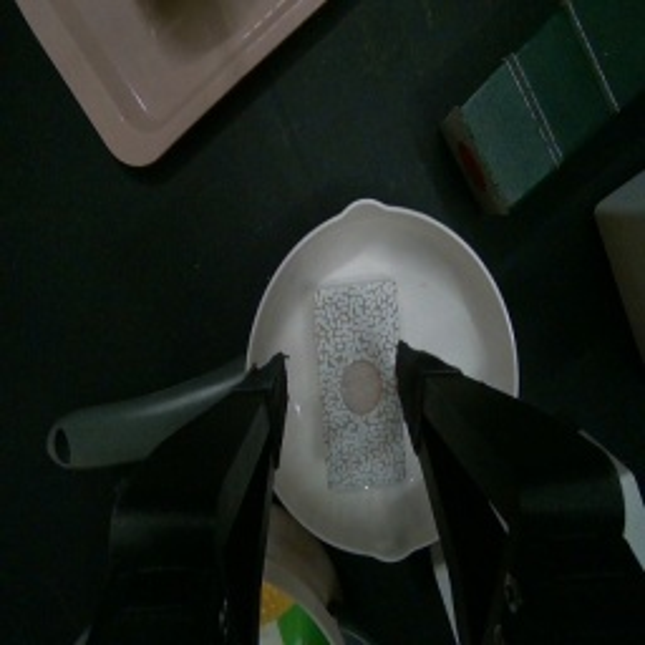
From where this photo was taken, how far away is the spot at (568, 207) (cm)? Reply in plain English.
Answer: The camera is separated from the spot at (568, 207) by 17.6 centimetres.
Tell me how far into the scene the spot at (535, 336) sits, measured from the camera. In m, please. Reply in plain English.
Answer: The camera sees the spot at (535, 336) at a depth of 0.182 metres.
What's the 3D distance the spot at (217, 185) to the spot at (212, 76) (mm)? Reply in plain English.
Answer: The spot at (212, 76) lies at a distance from the spot at (217, 185) of about 35 millimetres.
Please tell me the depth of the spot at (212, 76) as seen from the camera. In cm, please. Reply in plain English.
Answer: Measured from the camera, the spot at (212, 76) is 17.3 centimetres away.
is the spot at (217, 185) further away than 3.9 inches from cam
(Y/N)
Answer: Y
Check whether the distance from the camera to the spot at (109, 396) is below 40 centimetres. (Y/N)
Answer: Y
